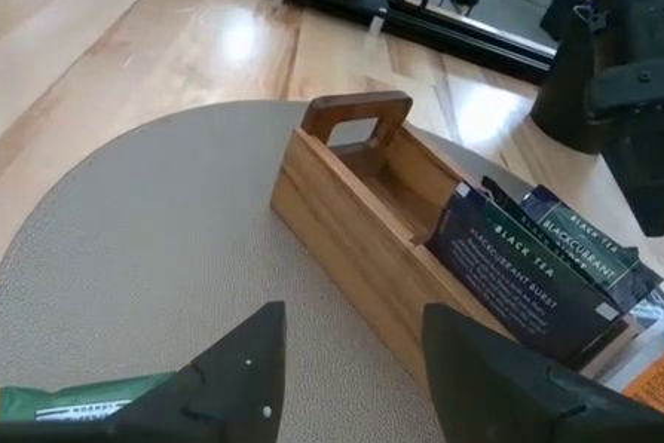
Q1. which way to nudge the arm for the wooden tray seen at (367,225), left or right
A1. Right

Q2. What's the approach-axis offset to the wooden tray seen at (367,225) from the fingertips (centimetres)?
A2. 10 cm

